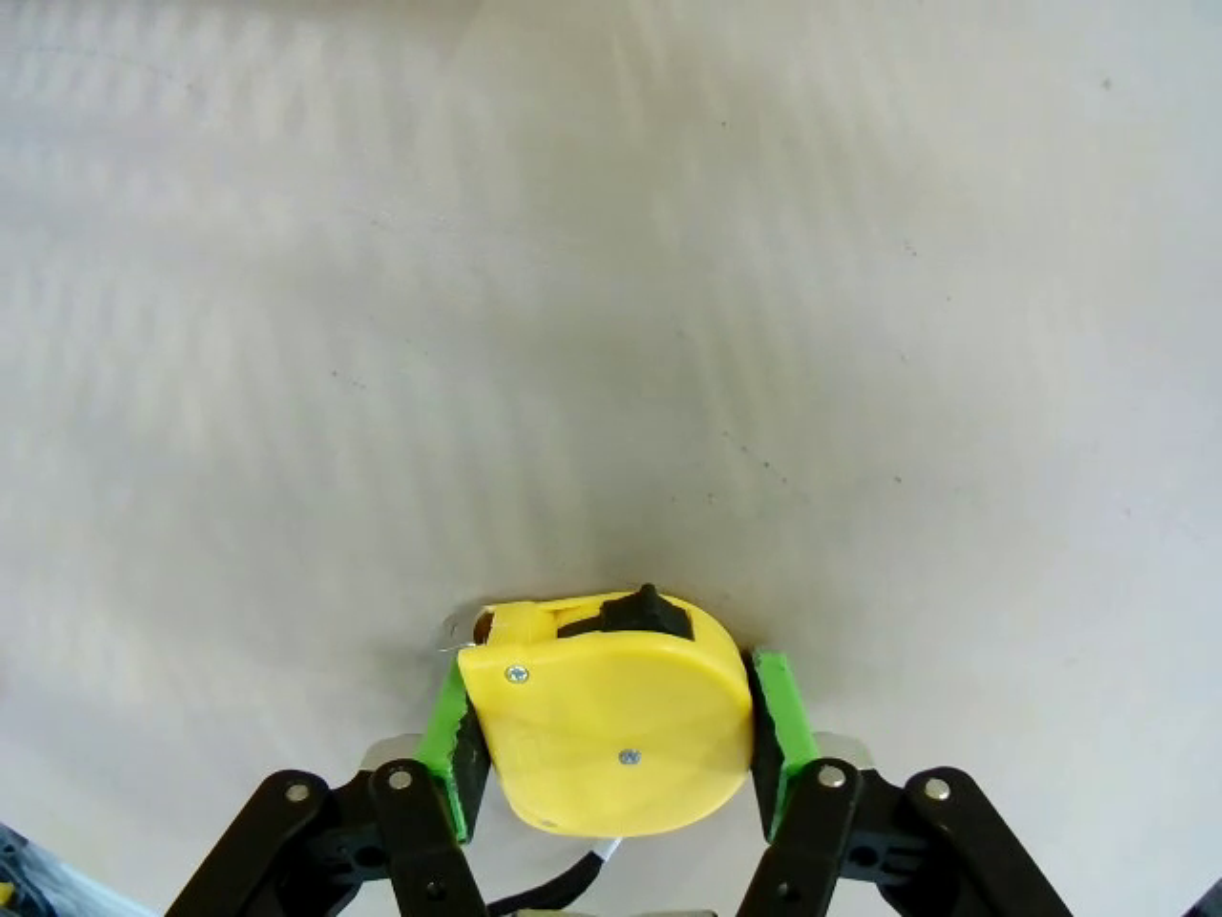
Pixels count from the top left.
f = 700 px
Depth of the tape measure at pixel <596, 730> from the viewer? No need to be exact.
roughly 5 in
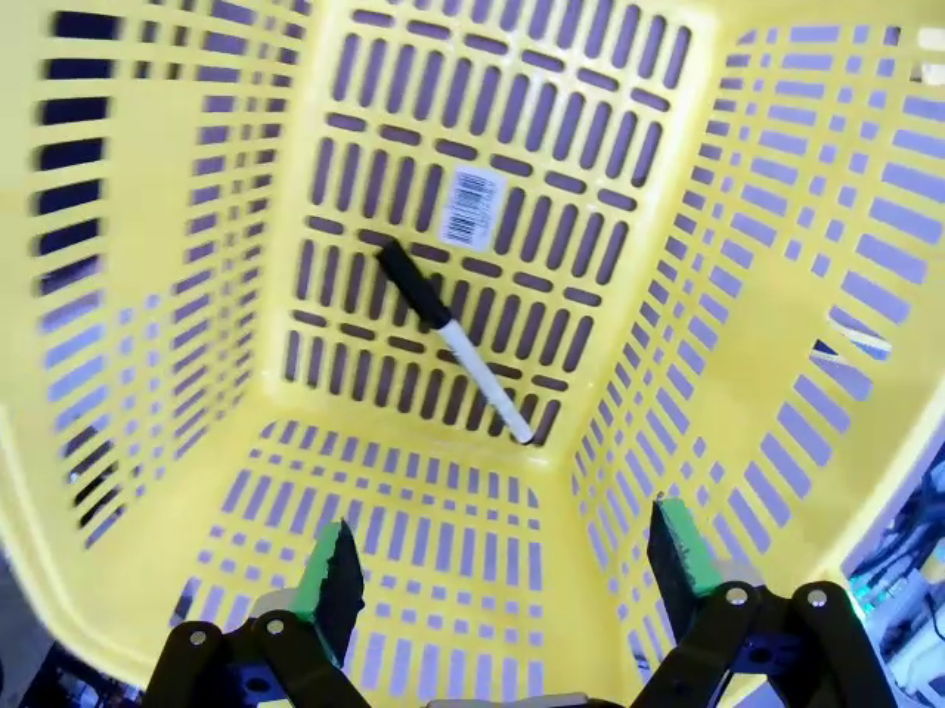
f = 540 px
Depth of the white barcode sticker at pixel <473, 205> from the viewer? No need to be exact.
roughly 10 in
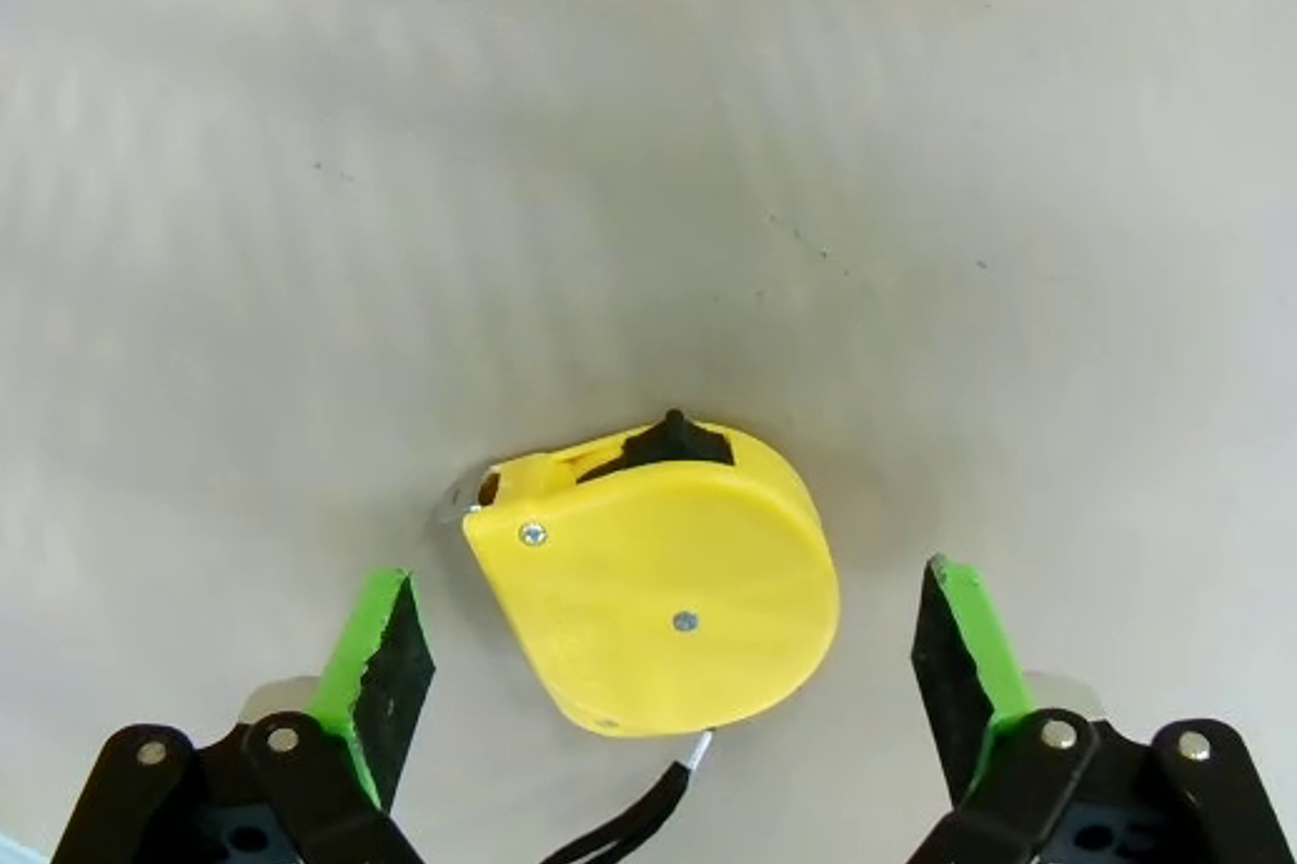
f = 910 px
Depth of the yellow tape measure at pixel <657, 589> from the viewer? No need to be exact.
roughly 6 in
